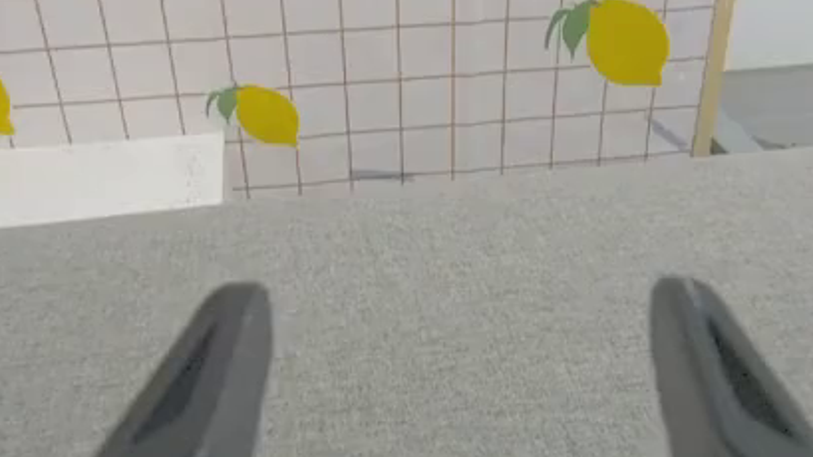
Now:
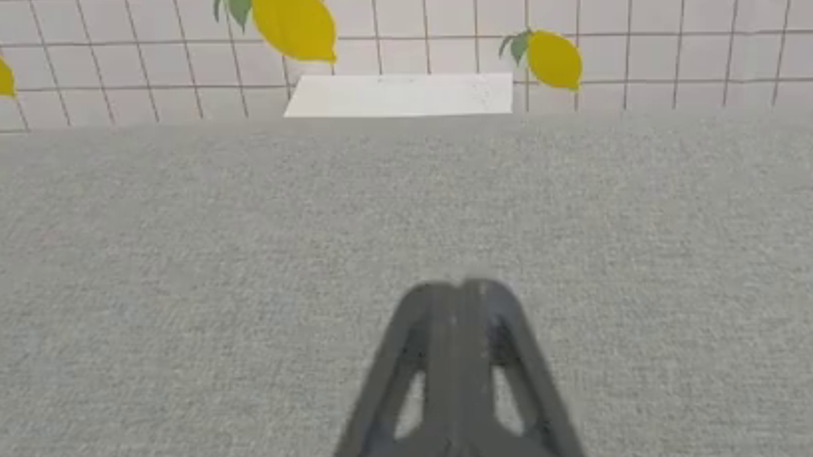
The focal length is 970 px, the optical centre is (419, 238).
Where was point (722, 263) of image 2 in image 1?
[418, 421]
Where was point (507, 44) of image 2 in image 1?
[213, 101]
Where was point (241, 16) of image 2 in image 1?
out of view
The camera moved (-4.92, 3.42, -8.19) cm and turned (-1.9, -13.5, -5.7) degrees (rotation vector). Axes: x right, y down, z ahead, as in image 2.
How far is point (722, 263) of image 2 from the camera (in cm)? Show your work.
Same point in image 1: (418, 421)
Lens distortion: small
Corrected for the turn = (418, 421) rotated by (1.9, 13.5, 5.7) degrees = (633, 403)
Disparity in y = 403 − 263 = 140 px
Pixels from centre = 403 − 238 = 165 px
Depth = (focal length × move down − pixels from centre × move ahead) ÷ disparity = (970 × 3.42 − 165 × (-8.19)) ÷ 140 = (3317.4 − (-1351.35)) ÷ 140 = 4668.75 ÷ 140 = 33.3 cm
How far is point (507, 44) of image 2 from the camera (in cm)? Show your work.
Same point in image 1: (213, 101)
Lens distortion: small
Corrected for the turn = (213, 101) rotated by (1.9, 13.5, 5.7) degrees = (460, 63)
Disparity in x = 460 − 507 = -47 px
Pixels from centre = 460 − 419 = 41 px
Depth = (focal length × move right − pixels from centre × move ahead) ÷ disparity = (970 × (-4.92) − 41 × (-8.19)) ÷ (-47) = (-4772.4 − (-335.79)) ÷ (-47) = -4436.61 ÷ (-47) = 94.4 cm
